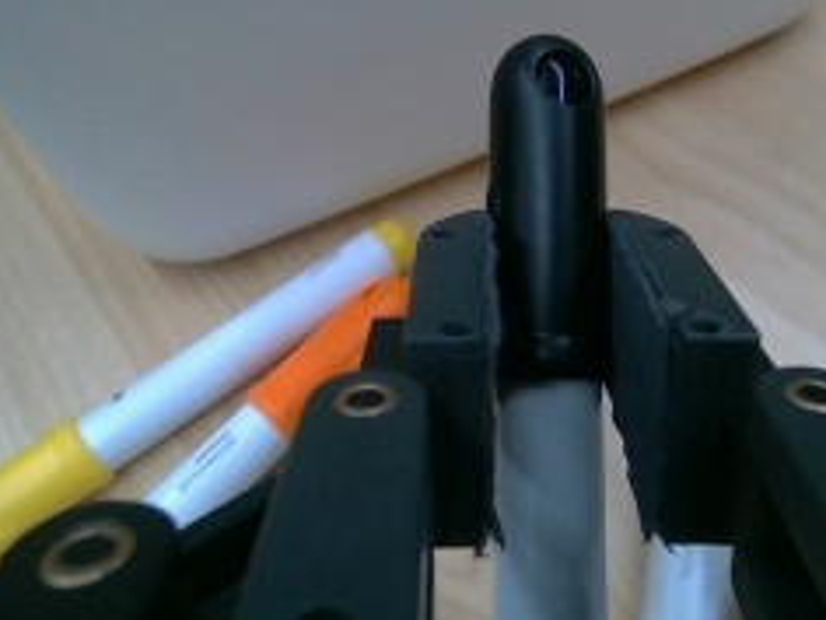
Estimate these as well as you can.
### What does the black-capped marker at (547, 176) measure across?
1.6 cm

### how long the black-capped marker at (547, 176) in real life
4.8 cm

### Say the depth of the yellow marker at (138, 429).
17.0 cm

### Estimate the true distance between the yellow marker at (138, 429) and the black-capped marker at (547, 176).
12.2 cm

